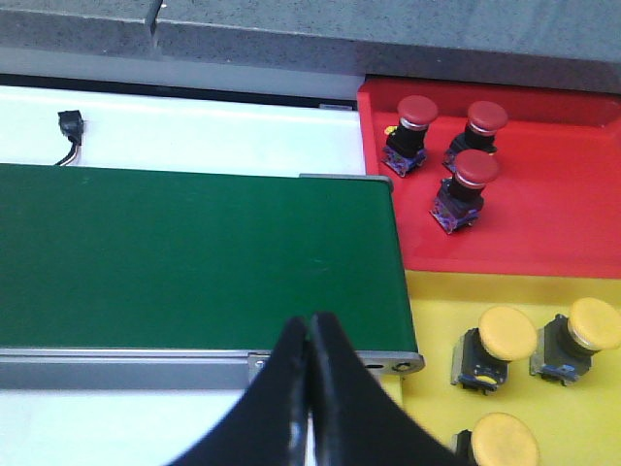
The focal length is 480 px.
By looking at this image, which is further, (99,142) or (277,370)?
(99,142)

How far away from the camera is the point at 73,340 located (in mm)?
295

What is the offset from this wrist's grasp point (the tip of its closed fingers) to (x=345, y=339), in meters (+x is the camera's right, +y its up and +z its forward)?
(0.005, 0.008, -0.017)

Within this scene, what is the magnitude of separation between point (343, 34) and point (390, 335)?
0.310 metres

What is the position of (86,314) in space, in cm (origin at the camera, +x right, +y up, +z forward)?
(-14.0, -5.9, 30.6)

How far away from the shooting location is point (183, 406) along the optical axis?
0.343m

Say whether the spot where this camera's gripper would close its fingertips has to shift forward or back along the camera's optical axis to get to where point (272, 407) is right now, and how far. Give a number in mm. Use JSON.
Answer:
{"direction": "back", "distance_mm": 42}

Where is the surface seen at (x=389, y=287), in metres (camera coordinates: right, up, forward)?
(0.058, -0.047, 0.337)

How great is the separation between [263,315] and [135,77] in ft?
1.149

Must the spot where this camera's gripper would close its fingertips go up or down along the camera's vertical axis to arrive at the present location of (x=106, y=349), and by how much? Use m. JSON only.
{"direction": "down", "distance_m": 0.046}

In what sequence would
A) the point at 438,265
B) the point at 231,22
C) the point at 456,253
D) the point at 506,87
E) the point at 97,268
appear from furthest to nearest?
1. the point at 506,87
2. the point at 231,22
3. the point at 456,253
4. the point at 438,265
5. the point at 97,268

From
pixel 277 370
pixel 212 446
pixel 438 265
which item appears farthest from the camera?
pixel 438 265

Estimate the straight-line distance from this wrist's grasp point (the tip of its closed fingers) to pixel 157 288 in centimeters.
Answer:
23.0

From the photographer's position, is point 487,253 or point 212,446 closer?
point 212,446

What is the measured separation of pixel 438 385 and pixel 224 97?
0.381 metres

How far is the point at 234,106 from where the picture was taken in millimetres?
545

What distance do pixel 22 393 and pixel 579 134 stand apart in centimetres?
60.7

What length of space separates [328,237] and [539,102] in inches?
13.42

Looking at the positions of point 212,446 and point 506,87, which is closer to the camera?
point 212,446

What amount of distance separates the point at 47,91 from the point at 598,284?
580 millimetres

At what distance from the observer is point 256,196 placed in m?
0.377

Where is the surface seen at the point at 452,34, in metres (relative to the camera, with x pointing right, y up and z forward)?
(0.150, 0.193, 0.498)

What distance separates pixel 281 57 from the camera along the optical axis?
495mm

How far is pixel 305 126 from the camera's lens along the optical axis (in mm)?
536

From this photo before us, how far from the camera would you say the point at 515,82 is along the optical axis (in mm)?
517

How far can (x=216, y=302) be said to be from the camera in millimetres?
320

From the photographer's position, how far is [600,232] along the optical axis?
0.471m
